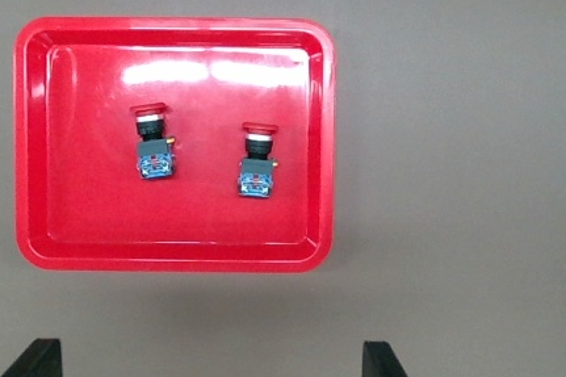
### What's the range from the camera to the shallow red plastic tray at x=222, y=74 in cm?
Estimated at 55.1 centimeters.

